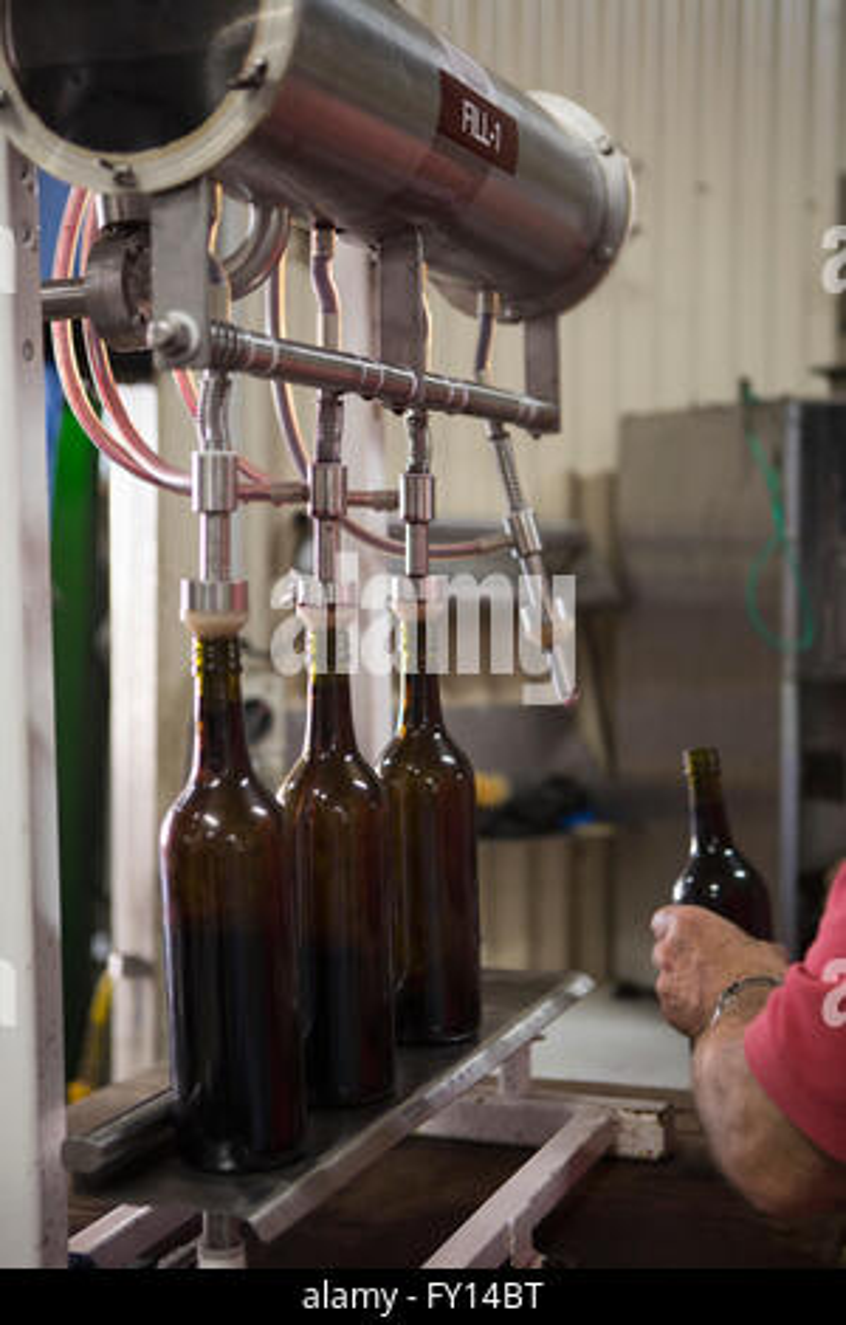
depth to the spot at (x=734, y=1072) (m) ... 1.35
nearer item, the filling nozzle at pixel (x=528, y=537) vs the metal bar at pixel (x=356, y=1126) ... metal bar
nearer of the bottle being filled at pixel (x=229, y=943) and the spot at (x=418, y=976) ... bottle being filled at pixel (x=229, y=943)
